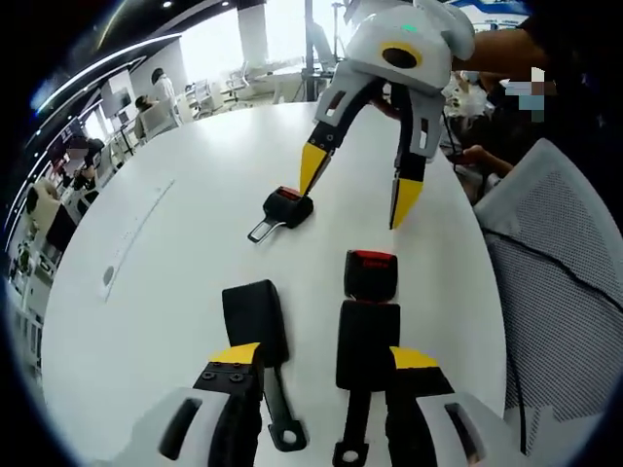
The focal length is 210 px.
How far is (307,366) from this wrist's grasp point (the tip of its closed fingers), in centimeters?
6.8

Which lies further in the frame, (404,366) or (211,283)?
(211,283)

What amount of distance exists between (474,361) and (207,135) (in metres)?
0.733

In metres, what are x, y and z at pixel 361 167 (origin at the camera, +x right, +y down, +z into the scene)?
(0.066, -0.136, 0.318)

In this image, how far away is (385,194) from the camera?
11.05 inches

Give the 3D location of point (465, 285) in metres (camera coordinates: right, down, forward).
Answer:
(0.170, 0.042, 0.197)

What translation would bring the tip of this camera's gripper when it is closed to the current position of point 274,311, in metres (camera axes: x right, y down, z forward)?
(-0.044, -0.005, 0.054)

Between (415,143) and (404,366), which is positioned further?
(415,143)

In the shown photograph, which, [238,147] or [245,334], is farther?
[238,147]

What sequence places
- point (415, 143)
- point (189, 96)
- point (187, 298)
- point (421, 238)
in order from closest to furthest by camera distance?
1. point (415, 143)
2. point (187, 298)
3. point (421, 238)
4. point (189, 96)

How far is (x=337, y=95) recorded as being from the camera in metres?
0.139

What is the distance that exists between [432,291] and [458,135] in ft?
2.550

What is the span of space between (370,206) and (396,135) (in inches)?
10.29

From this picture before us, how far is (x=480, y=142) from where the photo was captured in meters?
0.516

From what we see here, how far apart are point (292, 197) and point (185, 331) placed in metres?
0.202

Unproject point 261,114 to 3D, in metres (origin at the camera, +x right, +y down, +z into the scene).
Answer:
(-0.184, -0.414, 0.510)

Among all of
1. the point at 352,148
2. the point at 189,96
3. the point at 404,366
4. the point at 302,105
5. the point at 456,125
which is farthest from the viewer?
the point at 189,96

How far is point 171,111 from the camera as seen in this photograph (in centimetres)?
128.8

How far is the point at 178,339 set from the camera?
0.562 feet

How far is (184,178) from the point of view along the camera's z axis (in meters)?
0.339

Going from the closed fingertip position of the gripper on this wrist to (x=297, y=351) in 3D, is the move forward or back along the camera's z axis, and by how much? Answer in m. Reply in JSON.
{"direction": "forward", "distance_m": 0.055}

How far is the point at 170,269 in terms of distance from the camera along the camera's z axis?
8.71 inches

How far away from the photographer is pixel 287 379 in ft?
0.510

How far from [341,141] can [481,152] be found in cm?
63.3

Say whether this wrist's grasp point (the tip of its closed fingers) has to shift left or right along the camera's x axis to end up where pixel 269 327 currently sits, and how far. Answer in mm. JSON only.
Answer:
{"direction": "left", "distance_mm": 47}

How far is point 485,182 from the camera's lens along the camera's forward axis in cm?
59.4

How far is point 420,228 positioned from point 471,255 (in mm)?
83
